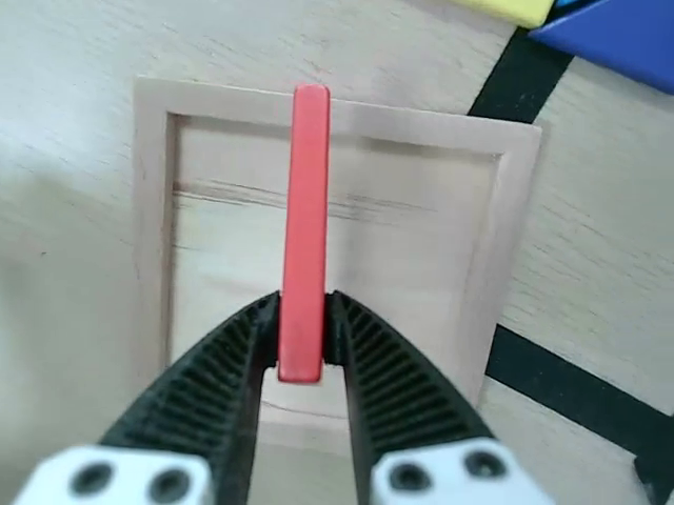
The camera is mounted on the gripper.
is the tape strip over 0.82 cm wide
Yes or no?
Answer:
Yes.
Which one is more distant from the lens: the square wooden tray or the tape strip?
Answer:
The square wooden tray.
